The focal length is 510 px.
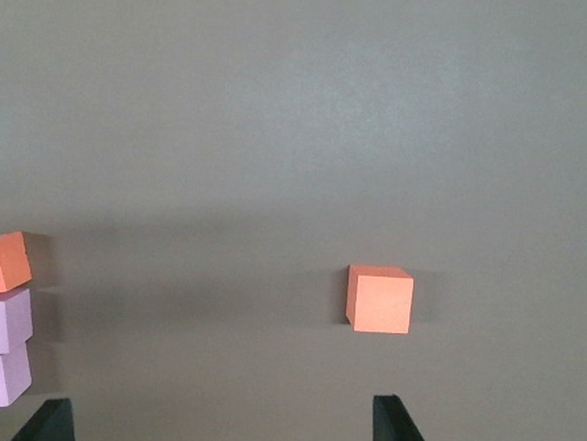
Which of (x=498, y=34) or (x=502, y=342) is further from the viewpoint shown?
(x=502, y=342)

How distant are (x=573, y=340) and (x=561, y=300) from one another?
5.2 cm

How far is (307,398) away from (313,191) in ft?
0.831

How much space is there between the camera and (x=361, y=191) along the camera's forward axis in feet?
1.961

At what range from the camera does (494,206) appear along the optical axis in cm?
60.7

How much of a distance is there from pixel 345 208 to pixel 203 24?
10.43 inches

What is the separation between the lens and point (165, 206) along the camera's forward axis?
589mm

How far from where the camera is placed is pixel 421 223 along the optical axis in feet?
1.986

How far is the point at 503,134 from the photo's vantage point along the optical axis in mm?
597

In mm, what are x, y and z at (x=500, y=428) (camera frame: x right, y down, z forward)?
(254, 256, 642)

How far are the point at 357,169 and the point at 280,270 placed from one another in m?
0.148

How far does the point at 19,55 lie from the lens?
0.561m

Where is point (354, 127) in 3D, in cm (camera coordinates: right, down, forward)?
(6.9, -10.7, 58.8)

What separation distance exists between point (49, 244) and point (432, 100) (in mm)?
478

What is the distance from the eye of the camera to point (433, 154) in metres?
0.596

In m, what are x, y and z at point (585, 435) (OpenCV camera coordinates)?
(0.357, 0.264, 0.647)

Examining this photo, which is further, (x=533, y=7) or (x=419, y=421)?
(x=419, y=421)

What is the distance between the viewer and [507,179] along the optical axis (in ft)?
1.980

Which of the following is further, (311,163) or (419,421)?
(419,421)

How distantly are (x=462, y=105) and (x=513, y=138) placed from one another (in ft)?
0.232

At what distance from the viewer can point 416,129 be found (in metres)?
0.592
